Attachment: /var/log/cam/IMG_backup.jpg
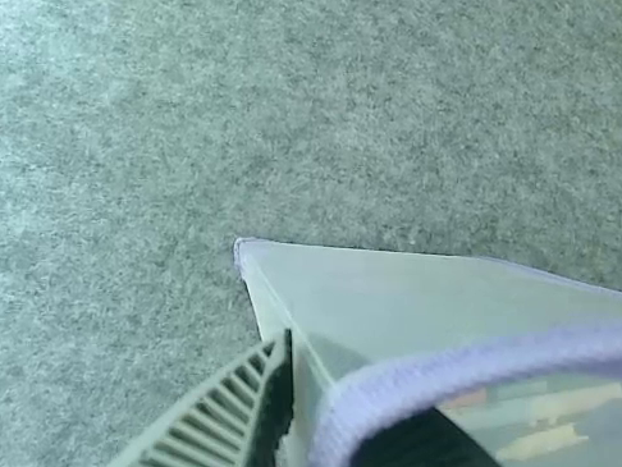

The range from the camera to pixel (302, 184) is 299 mm.
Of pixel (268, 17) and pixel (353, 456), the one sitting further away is pixel (268, 17).
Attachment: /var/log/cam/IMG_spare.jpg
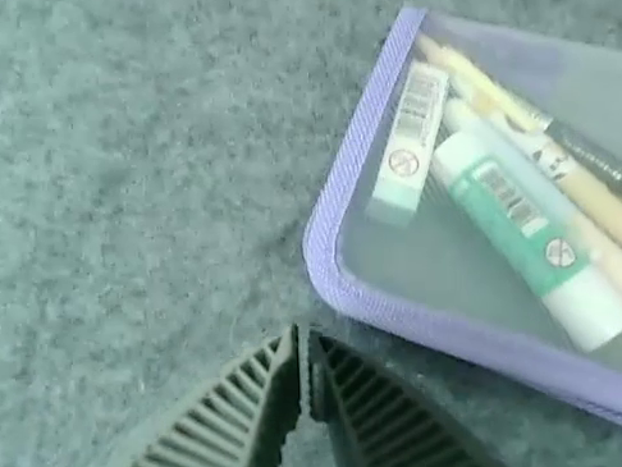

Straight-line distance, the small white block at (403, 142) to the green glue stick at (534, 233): 56 mm.
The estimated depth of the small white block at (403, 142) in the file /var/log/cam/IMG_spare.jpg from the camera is 210 mm.
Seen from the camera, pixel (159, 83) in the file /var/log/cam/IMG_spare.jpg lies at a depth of 228 mm.
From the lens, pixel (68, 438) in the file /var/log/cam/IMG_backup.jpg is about 251 mm away.
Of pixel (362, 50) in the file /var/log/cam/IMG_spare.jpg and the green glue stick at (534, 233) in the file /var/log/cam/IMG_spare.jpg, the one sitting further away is pixel (362, 50) in the file /var/log/cam/IMG_spare.jpg.
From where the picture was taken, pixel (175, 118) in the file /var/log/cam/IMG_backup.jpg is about 297 mm away.
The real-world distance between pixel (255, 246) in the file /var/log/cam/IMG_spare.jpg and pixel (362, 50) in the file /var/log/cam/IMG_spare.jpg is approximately 94 mm.
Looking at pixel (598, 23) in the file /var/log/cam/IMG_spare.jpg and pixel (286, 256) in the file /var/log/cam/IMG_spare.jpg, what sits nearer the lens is pixel (286, 256) in the file /var/log/cam/IMG_spare.jpg.
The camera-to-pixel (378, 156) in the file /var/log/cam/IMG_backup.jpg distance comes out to 311 mm.
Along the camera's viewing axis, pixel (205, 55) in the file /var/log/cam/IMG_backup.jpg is 308 mm out.
